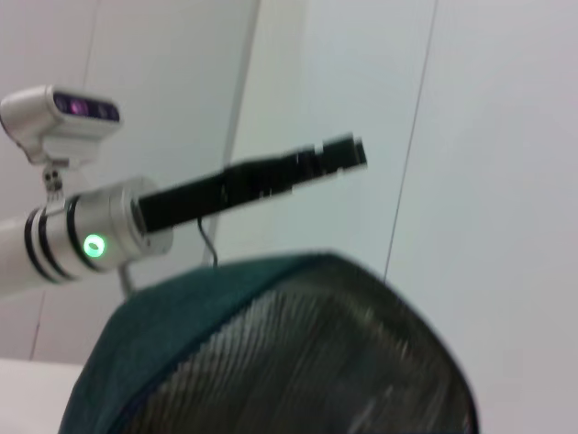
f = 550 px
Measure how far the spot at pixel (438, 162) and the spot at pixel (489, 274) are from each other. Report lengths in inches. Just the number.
6

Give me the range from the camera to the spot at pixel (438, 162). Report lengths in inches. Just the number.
24

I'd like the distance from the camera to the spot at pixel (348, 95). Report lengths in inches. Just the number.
31

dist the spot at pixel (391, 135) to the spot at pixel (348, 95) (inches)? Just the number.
5

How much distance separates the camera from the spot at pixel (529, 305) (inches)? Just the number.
19

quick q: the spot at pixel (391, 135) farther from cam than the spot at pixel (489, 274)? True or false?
true

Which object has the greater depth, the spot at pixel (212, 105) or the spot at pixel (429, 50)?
spot at pixel (212, 105)

